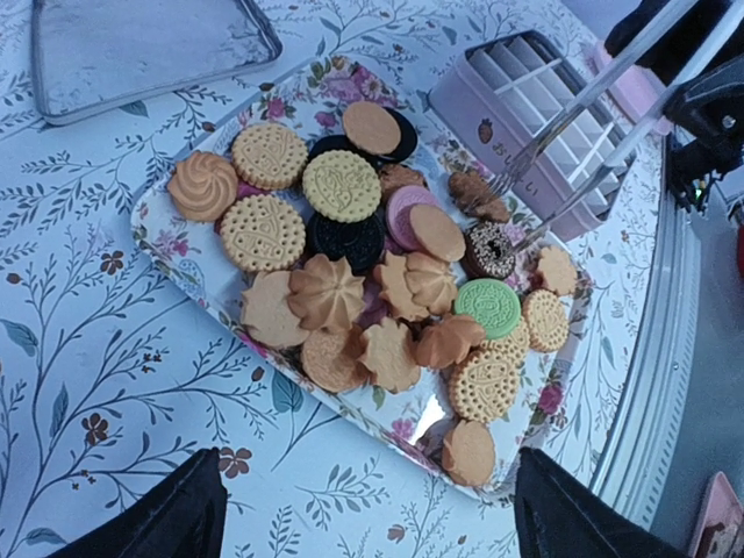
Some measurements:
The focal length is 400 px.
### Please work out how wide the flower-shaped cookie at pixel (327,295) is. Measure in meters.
0.038

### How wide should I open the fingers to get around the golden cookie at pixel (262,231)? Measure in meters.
0.046

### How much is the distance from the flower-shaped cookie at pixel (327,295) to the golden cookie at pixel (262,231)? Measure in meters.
0.052

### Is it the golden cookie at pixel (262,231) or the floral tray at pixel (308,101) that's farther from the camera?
floral tray

